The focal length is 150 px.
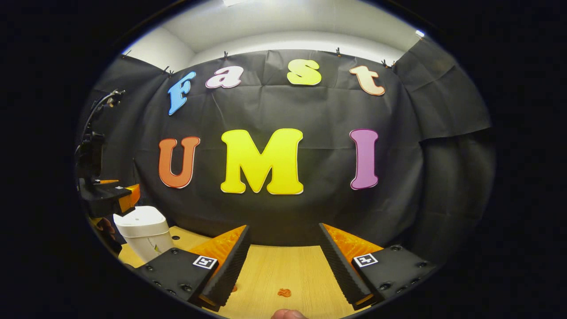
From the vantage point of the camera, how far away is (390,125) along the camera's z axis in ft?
1.97

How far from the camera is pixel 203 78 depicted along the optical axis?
63.9cm

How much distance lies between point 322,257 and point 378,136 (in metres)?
0.72

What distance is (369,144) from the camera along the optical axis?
0.57 meters

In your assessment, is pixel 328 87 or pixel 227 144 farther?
pixel 328 87

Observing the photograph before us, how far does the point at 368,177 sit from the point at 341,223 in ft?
0.89

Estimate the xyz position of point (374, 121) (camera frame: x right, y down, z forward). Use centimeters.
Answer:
(47.3, -25.6, 60.3)

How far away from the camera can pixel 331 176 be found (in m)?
0.56

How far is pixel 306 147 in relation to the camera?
0.57 m

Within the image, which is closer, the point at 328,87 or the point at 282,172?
the point at 282,172

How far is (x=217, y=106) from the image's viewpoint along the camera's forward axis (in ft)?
2.02

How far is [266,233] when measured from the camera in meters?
0.58

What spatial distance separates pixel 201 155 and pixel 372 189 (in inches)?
32.52

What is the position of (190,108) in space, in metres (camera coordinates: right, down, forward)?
(-0.530, -0.360, 0.617)

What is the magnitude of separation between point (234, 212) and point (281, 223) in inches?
8.58

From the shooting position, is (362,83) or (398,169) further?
(362,83)

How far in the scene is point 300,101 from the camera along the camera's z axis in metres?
0.63

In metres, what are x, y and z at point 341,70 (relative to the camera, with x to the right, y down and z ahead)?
(0.373, -0.692, 0.676)

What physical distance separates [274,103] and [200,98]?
0.44 metres

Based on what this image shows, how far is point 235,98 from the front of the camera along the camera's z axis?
62.3cm

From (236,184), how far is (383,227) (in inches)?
32.59
